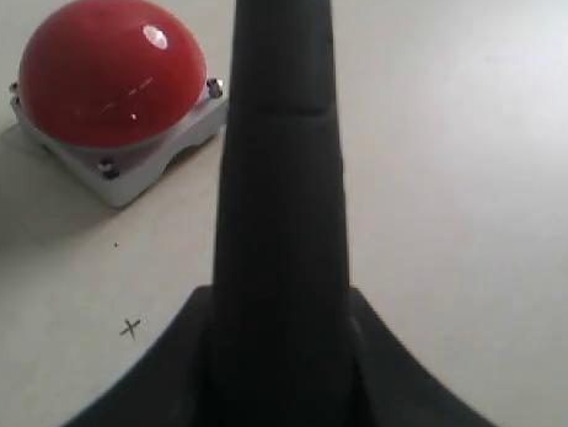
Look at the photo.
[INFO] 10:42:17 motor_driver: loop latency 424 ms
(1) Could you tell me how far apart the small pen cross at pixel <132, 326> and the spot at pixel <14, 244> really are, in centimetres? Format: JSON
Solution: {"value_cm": 7.4}
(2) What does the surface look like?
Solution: It is a plain, pale, flat surface, like a tabletop.
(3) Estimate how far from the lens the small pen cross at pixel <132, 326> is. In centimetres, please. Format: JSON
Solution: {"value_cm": 27.8}
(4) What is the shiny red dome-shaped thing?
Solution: A big red push button.
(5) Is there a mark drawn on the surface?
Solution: Yes, a small dark cross is drawn on it.
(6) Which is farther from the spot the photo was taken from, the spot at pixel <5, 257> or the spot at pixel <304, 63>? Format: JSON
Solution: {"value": "spot at pixel <5, 257>"}
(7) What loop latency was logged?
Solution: 424 ms
